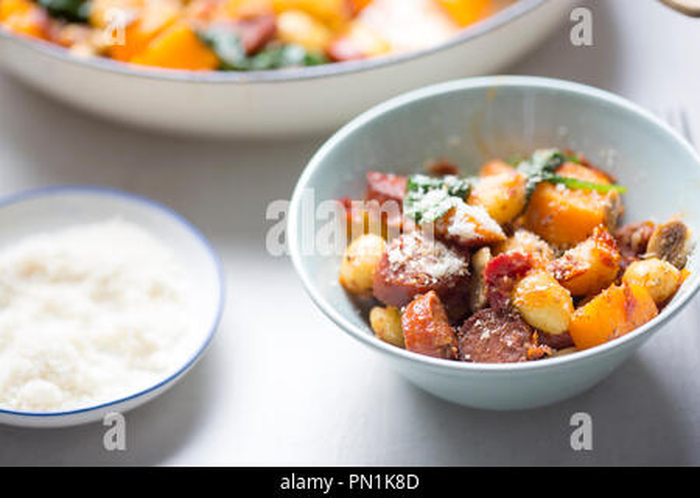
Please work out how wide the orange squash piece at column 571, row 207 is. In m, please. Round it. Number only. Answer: 0.04
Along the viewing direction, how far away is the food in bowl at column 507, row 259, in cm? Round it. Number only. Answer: 46
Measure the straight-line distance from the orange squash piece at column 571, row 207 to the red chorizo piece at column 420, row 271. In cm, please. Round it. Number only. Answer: 6
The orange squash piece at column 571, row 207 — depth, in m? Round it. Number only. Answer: 0.48
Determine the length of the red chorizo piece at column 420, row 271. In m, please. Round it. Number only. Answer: 0.03
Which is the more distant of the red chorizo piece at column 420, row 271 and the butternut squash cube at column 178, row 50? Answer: butternut squash cube
